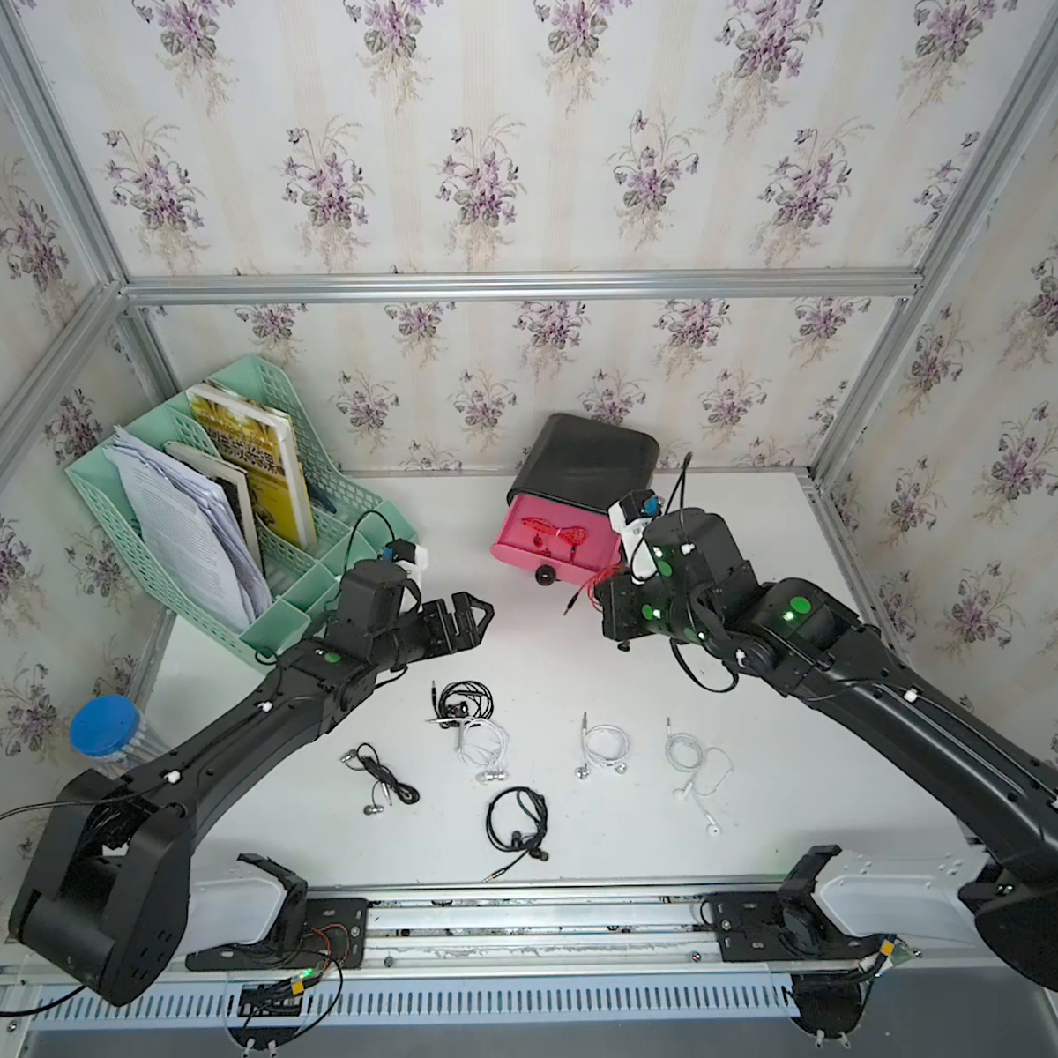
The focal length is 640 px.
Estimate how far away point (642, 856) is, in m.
0.802
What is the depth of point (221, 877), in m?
0.581
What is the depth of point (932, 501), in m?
0.987
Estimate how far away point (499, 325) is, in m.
1.050
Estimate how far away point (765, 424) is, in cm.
119.7
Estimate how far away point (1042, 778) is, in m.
0.417
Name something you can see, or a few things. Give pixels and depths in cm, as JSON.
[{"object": "blue lidded shiny can", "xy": [99, 726], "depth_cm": 71.0}, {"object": "white earphones", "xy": [482, 744], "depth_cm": 89.7}, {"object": "black earphones", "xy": [365, 756], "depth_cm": 87.9}, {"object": "aluminium mounting rail", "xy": [478, 926], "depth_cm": 76.3}, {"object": "yellow book", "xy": [259, 439], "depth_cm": 93.3}, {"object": "green plastic file organizer", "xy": [350, 537], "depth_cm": 102.7}]
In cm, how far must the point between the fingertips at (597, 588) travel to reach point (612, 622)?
11.2
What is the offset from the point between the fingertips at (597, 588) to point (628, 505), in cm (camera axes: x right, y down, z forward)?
1.5, -9.2, -10.0
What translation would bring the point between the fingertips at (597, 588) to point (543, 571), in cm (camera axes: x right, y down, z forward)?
-5.0, -1.0, 16.6
